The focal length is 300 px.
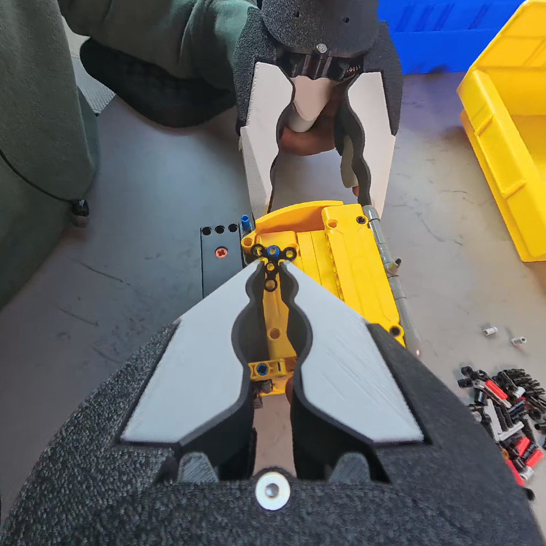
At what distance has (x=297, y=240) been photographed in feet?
0.575

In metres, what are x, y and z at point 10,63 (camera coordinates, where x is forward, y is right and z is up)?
(0.199, -0.160, 0.128)

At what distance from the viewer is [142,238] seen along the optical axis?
258 mm

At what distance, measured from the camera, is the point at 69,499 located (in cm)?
5.2

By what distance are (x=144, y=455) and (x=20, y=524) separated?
20mm

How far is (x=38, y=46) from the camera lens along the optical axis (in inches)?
8.51

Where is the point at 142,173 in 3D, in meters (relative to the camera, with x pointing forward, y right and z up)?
(0.287, -0.118, 0.090)

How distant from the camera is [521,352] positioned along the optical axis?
246 millimetres

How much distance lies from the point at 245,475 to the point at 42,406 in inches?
5.46

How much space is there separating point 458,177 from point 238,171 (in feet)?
0.758

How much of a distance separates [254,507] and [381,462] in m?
0.026

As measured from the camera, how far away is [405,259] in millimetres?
276

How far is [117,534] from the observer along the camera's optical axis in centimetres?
4.4

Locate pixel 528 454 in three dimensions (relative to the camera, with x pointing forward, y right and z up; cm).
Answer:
(20.6, 18.2, -12.9)

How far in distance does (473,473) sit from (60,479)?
7.8 centimetres

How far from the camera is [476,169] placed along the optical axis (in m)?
0.336

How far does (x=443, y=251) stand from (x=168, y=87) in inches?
12.12

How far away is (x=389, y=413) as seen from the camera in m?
0.066
